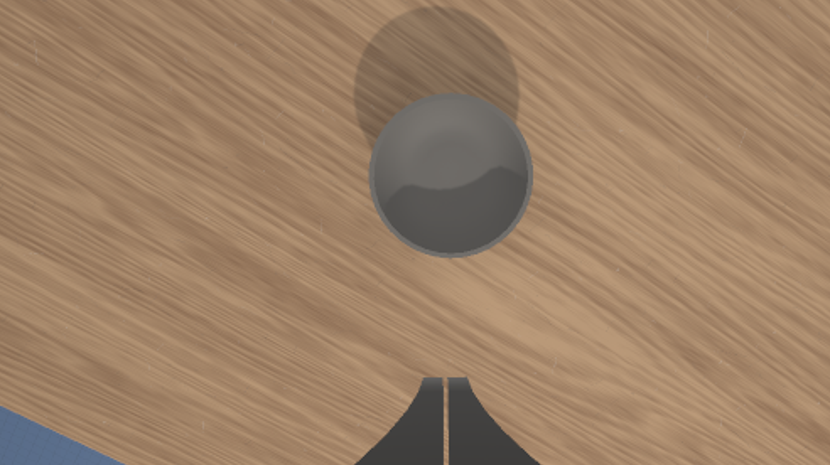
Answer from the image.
Gripper needs to go left or right to reach the point at (x=817, y=390)? Answer: right
How would the gripper need to translate, in its own coordinates, for its tips to touch the bowl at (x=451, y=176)? A rough figure will do. Answer: 0 cm to the right / 4 cm up / 23 cm forward
Compute the depth of the point at (x=817, y=390) in camera coordinates. A rough figure will do. Answer: about 40 cm
sideways offset the point at (x=71, y=326) vs gripper
A rough figure will do. Answer: 25 cm to the left
